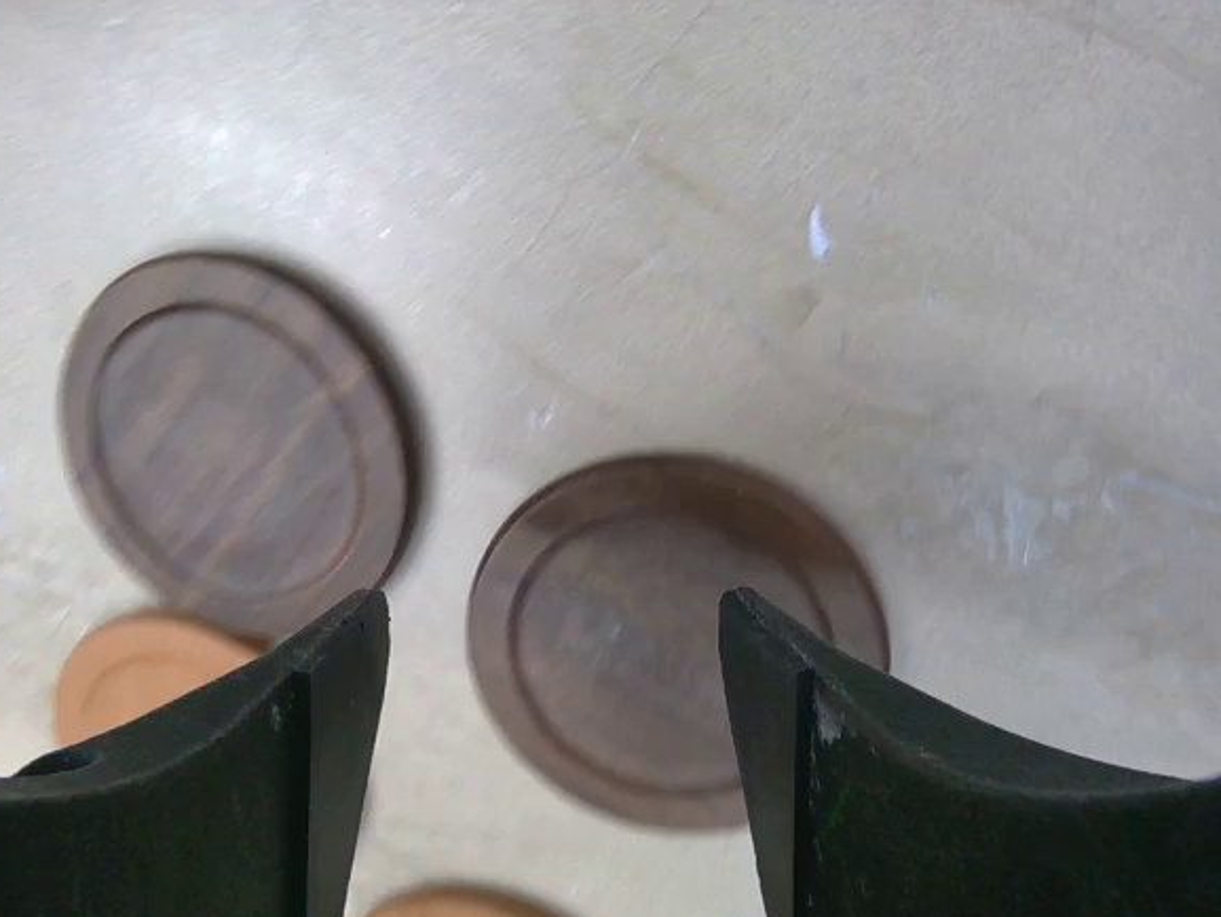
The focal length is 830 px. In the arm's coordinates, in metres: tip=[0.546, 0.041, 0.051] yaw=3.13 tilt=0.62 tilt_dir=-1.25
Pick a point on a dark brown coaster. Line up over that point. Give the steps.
Dark brown coaster: at (603, 579)
Going straight down, the gripper lands at: (583, 552)
Offset right in the picture ≈ 0.004 m
Offset up in the picture ≈ -0.006 m
Picture right, in the arm's axes = (cos(yaw), sin(yaw)) = (cos(3.13), sin(3.13)) = (-1.000, 0.012)
Picture up, in the arm's axes = (-sin(yaw), cos(yaw)) = (-0.012, -1.000)
Move = offset right × picture right + offset up × picture up = 0.004 × (-1.000, 0.012) + (-0.006) × (-0.012, -1.000) = (-0.004, 0.006) m
Target = tip + move = (0.546, 0.041) + (-0.004, 0.006) = (0.542, 0.047) m
Distance to move = √((-0.004)² + 0.006²) = 0.007 m
Lined up already (within 0.02 m)? 0.007 < 0.02, so yes
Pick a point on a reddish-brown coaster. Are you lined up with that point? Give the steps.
Reddish-brown coaster: at (134, 664)
Going straight down, the gripper lands at: (583, 552)
Offset right in the picture ≈ -0.122 m
Offset up in the picture ≈ -0.042 m
Picture right, in the arm's axes = (cos(yaw), sin(yaw)) = (cos(3.13), sin(3.13)) = (-1.000, 0.012)
Picture up, in the arm's axes = (-sin(yaw), cos(yaw)) = (-0.012, -1.000)
Move = offset right × picture right + offset up × picture up = -0.122 × (-1.000, 0.012) + (-0.042) × (-0.012, -1.000) = (0.123, 0.041) m
Target = tip + move = (0.546, 0.041) + (0.123, 0.041) = (0.669, 0.082) m
Distance to move = √(0.123² + 0.041²) = 0.130 m
Lined up (within 0.02 m)? 0.130 ≥ 0.02, so no
